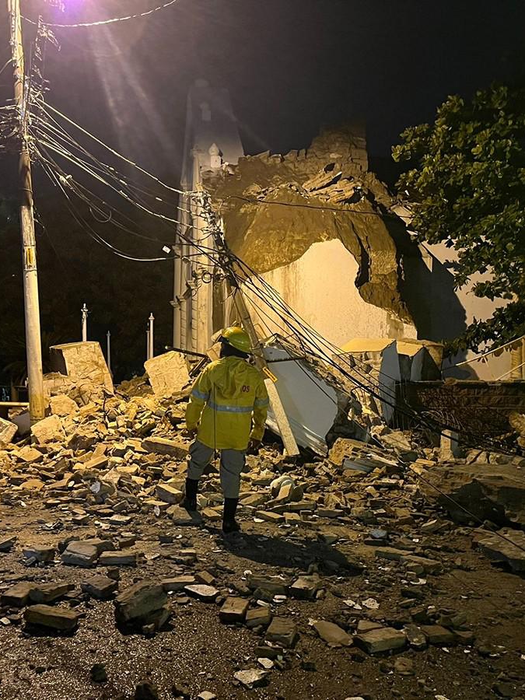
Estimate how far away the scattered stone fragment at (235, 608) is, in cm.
319.7
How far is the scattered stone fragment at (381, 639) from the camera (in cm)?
293.6
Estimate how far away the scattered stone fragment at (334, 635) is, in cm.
304.1
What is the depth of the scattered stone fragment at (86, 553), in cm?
412.1
